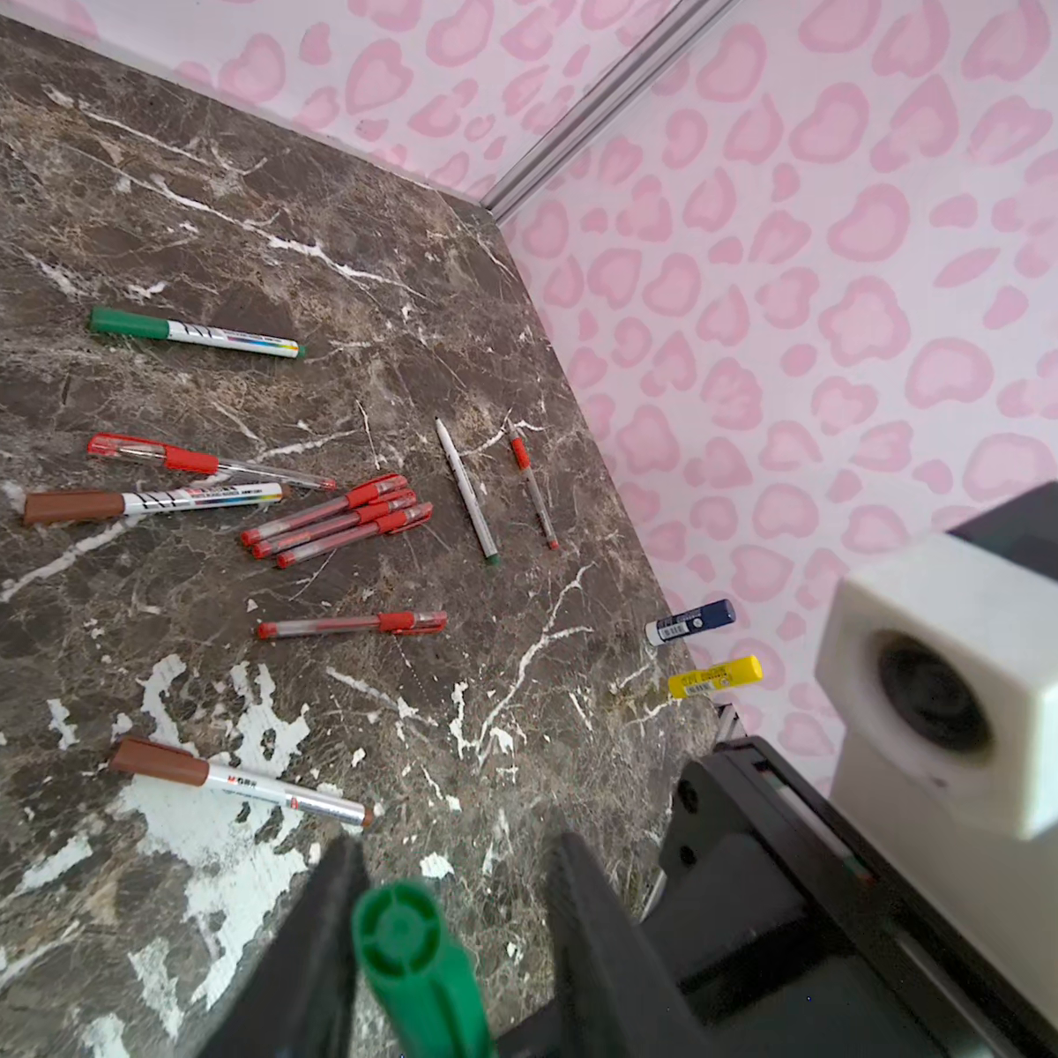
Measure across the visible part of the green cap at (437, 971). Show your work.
True span ≈ 1.2 cm
Opposite edges: (375, 997), (472, 958)
Span in pixels = √((472 − 375)² + (997 − 958)²) = 105 px
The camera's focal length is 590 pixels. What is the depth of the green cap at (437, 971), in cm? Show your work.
Depth = focal length × true span / span in pixels = 590 × 1.2 / 105 = 6.7 cm
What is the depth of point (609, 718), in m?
0.566
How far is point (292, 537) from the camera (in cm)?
36.3
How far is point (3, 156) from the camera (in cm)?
32.3
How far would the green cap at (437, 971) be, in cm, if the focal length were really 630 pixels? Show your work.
Depth = focal length × true span / span in pixels = 630 × 1.2 / 105 = 7.2 cm
